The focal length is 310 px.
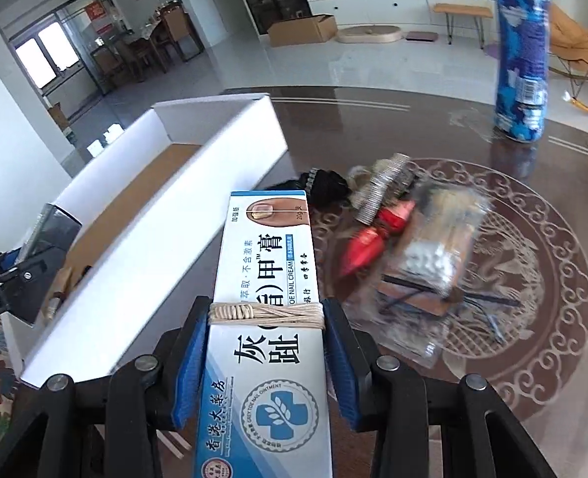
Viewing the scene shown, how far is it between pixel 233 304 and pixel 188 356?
0.032 metres

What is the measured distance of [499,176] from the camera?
0.329m

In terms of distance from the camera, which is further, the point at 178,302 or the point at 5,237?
the point at 5,237

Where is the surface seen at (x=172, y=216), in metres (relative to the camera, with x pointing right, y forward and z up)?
(-0.140, 0.330, 0.025)

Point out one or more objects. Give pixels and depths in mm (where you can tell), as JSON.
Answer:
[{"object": "blue-and-white nail cream carton", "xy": [266, 333], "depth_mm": 104}, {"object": "dark table", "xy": [582, 382]}]

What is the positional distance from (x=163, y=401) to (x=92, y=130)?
3.983 meters

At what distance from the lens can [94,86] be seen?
4.247m

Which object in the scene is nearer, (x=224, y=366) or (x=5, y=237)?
(x=224, y=366)

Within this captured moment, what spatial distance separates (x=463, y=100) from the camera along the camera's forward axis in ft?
1.475

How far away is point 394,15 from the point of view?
206.9 centimetres

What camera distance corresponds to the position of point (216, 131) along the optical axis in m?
0.505

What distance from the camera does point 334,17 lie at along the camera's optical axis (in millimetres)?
2340

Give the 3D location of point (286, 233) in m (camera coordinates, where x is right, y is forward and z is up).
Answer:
(-0.003, 0.134, 0.003)

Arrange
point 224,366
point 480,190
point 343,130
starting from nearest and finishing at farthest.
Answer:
point 224,366 < point 480,190 < point 343,130

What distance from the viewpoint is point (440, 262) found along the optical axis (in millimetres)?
239

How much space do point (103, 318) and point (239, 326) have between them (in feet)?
0.882

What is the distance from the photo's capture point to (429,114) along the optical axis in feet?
1.474

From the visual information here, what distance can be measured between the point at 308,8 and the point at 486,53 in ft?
6.148
